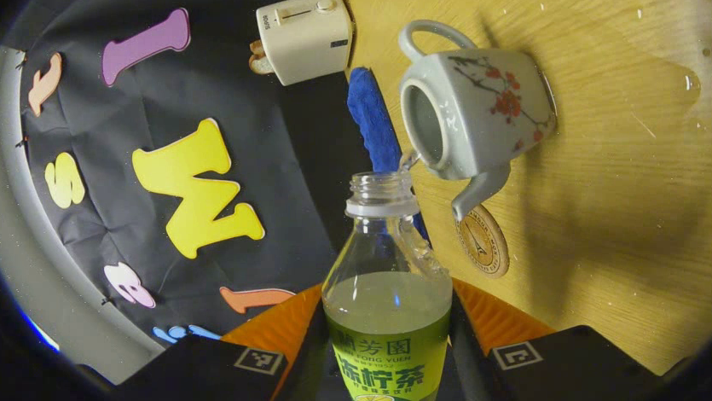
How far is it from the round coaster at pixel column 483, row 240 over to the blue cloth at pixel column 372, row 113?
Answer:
approx 262 mm
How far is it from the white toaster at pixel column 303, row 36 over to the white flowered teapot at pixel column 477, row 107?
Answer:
approx 361 mm
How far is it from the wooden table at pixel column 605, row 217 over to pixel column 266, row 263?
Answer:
approx 672 mm
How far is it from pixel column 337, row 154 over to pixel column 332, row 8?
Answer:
approx 339 mm
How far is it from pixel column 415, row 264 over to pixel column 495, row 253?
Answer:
approx 147 mm
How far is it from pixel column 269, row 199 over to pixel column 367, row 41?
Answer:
approx 422 mm
